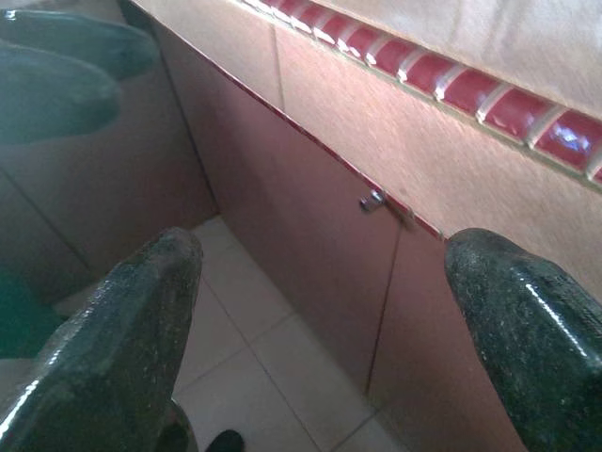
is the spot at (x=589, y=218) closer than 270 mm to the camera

yep

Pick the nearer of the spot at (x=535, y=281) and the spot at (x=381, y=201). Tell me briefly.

The spot at (x=535, y=281), I think.

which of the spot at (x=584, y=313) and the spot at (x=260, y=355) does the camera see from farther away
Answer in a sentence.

The spot at (x=260, y=355) is deeper.

